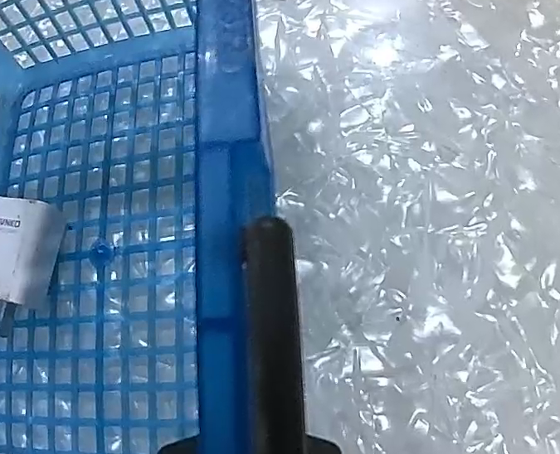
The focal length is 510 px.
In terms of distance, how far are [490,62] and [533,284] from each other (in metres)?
0.123

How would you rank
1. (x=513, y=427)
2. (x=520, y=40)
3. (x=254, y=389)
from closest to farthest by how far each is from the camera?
(x=254, y=389), (x=513, y=427), (x=520, y=40)

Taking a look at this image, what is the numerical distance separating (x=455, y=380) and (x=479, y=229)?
0.226 ft

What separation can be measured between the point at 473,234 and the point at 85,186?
18.7 centimetres

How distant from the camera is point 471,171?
0.757ft

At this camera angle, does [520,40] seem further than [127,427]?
Yes

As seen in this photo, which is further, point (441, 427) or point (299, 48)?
point (299, 48)

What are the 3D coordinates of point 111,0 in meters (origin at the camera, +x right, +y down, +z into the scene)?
(-0.074, -0.104, 0.206)

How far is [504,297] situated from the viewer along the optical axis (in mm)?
209

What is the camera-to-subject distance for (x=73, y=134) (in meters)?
0.253

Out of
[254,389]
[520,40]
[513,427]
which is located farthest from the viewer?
[520,40]

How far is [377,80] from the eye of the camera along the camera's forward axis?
0.258 metres

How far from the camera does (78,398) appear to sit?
0.643 ft

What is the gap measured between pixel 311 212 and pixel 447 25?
5.53 inches

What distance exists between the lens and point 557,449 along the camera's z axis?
18.3cm

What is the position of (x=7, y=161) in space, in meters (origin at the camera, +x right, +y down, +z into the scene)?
(-0.149, -0.038, 0.253)

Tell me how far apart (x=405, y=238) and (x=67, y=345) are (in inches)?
6.19

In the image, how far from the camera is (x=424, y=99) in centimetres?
25.0

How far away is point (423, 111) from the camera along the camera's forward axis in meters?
0.247

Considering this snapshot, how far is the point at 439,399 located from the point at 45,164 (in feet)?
0.740

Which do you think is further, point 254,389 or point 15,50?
point 15,50

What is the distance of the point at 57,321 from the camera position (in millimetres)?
210

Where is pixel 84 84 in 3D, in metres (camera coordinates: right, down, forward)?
(-0.103, -0.078, 0.252)
